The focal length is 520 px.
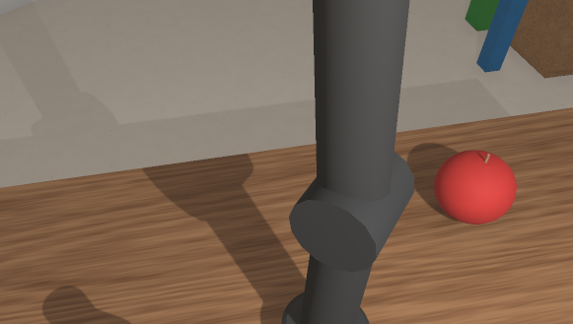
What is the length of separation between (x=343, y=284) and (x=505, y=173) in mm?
261

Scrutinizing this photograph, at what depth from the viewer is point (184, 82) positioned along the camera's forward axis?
2.325 meters

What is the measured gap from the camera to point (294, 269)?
0.516m

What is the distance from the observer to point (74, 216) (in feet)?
1.793

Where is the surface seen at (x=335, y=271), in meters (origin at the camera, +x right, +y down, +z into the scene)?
(0.032, 0.073, 0.345)

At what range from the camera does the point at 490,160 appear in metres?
0.540

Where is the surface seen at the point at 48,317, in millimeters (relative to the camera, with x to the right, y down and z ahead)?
(-220, 145, 458)

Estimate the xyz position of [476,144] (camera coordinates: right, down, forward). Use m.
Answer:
(0.235, -0.022, 0.668)

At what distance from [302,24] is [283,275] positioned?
7.827ft

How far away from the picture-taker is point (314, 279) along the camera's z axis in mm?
369

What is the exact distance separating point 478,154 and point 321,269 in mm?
271

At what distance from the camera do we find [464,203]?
0.532 meters

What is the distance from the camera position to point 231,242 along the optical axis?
0.534 meters

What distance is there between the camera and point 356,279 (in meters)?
0.353

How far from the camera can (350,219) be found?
29.2 centimetres
